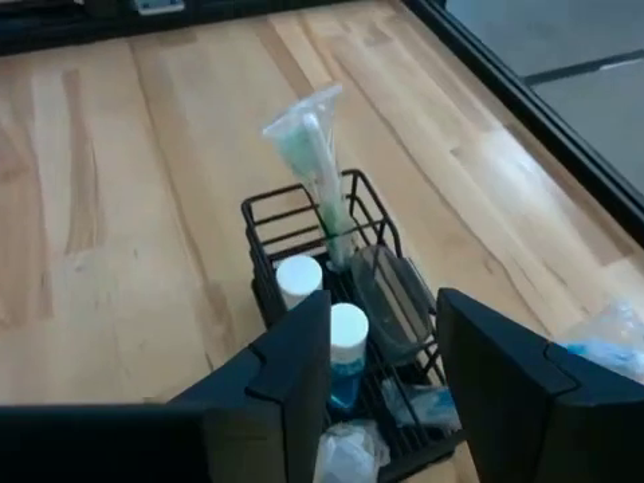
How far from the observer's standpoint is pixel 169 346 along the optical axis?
30.3 cm

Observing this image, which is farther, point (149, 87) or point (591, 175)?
point (149, 87)

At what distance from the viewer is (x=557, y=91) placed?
1.82m

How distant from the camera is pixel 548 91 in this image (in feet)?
5.96

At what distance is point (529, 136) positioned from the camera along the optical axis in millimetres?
429

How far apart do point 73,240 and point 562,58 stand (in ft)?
7.43

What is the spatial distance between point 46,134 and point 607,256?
0.51 m

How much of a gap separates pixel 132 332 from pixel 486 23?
7.542 feet

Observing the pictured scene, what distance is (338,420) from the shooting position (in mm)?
262

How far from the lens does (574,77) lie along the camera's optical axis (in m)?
1.89

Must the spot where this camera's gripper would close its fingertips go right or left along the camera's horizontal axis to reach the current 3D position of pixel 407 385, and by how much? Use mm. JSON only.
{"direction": "right", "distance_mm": 37}

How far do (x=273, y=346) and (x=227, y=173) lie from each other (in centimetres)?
33.6

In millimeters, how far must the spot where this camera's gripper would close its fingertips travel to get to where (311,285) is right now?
108

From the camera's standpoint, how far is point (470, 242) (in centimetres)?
35.6

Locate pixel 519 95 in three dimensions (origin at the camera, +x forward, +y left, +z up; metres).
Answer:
(0.437, -0.207, 0.152)

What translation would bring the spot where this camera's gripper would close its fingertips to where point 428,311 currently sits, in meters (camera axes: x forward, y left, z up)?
(0.108, -0.036, -0.018)

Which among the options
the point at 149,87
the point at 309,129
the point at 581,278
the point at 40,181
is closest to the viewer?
the point at 309,129

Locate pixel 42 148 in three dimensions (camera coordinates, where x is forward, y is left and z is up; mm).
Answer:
(402, 249, 83)

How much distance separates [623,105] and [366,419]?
2140 mm

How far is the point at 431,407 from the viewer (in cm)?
26.0

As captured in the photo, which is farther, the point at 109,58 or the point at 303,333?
the point at 109,58

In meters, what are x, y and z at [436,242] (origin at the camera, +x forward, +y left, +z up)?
(0.355, -0.095, 0.000)

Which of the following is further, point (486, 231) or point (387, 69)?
point (387, 69)

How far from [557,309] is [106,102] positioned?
45.0 centimetres

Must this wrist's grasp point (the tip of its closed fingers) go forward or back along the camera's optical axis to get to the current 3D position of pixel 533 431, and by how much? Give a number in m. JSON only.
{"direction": "back", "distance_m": 0.046}

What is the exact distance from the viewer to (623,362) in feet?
0.99

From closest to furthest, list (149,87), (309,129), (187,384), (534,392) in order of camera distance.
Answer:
(534,392) → (309,129) → (187,384) → (149,87)
